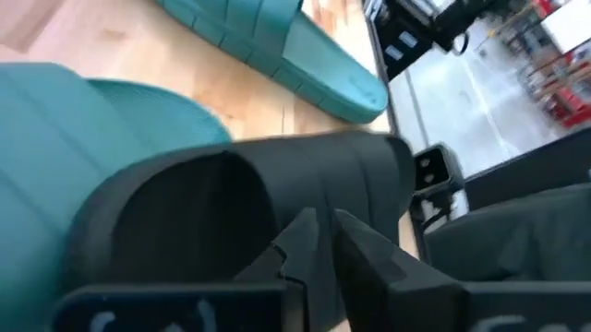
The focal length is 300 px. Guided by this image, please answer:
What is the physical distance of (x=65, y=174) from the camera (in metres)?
0.093

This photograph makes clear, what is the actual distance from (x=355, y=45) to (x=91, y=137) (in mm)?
380

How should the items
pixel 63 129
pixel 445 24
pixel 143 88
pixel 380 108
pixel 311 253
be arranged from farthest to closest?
1. pixel 445 24
2. pixel 380 108
3. pixel 143 88
4. pixel 63 129
5. pixel 311 253

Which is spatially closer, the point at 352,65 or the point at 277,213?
the point at 277,213

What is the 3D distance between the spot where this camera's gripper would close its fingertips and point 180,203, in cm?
5.4

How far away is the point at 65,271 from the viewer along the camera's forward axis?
8.5 cm

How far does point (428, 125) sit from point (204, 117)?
270.7cm

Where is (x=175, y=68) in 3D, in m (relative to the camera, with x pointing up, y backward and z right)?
(0.073, -0.214, -0.088)

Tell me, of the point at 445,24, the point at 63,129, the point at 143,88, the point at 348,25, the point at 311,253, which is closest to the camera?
the point at 311,253

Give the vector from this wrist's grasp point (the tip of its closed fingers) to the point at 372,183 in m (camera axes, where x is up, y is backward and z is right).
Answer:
(0.012, -0.029, 0.024)

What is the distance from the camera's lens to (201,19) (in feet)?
0.759

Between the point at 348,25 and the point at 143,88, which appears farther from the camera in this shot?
the point at 348,25

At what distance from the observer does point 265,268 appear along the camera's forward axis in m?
0.063

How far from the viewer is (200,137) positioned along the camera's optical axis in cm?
17.0

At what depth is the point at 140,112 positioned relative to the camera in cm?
15.9

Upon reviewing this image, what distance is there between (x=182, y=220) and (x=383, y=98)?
0.884 feet

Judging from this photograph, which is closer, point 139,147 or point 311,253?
point 311,253

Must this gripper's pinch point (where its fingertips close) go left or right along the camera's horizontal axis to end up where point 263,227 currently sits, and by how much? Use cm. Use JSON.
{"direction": "left", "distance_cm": 2.3}

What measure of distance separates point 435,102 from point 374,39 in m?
2.749

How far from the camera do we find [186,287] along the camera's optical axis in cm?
3.5

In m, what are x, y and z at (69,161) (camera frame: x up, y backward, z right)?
(0.002, -0.096, -0.074)

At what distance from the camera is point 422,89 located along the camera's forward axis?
2.846 metres

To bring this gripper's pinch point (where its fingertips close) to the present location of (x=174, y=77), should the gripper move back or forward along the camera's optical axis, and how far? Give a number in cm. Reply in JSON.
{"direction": "forward", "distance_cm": 10.0}

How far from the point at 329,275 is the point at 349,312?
1.58 inches

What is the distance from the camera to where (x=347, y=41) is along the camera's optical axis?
0.408 metres

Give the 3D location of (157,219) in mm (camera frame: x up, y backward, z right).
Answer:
(-18, -104, -49)

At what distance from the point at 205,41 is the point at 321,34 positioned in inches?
5.04
